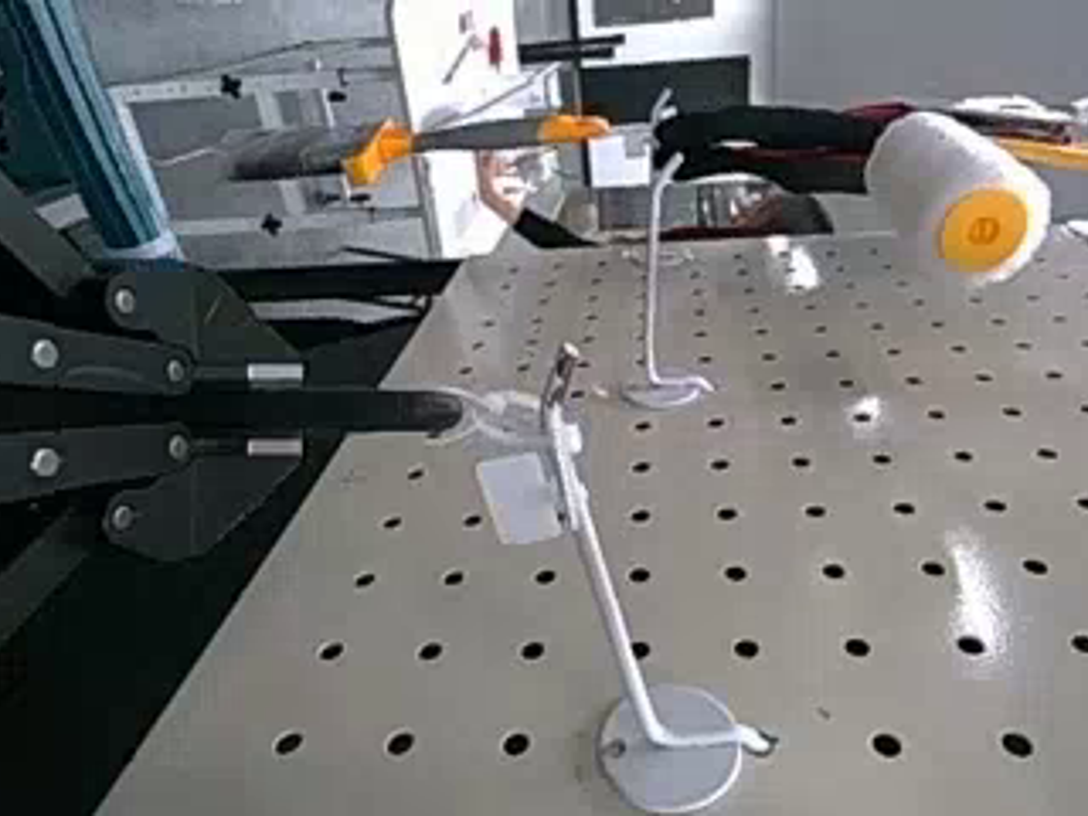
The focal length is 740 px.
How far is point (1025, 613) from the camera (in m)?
0.200
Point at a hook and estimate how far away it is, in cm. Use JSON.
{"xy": [610, 596], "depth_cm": 15.5}
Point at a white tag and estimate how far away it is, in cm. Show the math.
Pixel: (518, 498)
Endpoints: (487, 507), (557, 490)
Size in pixels = √((557 − 487)² + (507 − 490)²) = 72 px
True size ≈ 1.4 cm
Distance from the camera = focal length × true size / size in pixels = 740 × 1.4 / 72 = 14.4 cm
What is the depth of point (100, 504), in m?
0.112
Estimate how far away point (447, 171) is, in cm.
156.2
